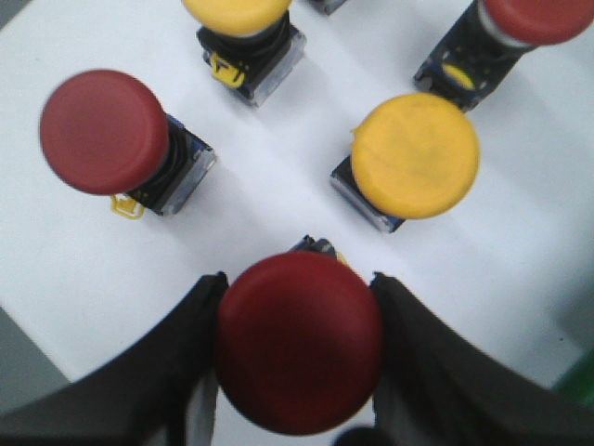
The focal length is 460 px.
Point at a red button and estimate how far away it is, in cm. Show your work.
Position in the image: (104, 137)
Opposite edges: (40, 132), (167, 132)
Apparent size = 167 - 40 = 127 px
Physical size ~ 3.7 cm
Depth = focal length * physical size / apparent size = 460 * 3.7 / 127 = 13.4 cm
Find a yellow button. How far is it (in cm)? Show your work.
Position in the image: (415, 144)
Opposite edges: (370, 201), (460, 111)
Apparent size = sqrt((460 - 370)**2 + (201 - 111)**2) = 127 px
Physical size ~ 3.8 cm
Depth = focal length * physical size / apparent size = 460 * 3.8 / 127 = 13.8 cm
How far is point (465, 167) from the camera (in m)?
0.136
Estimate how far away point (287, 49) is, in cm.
18.9
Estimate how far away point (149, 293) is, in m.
0.209
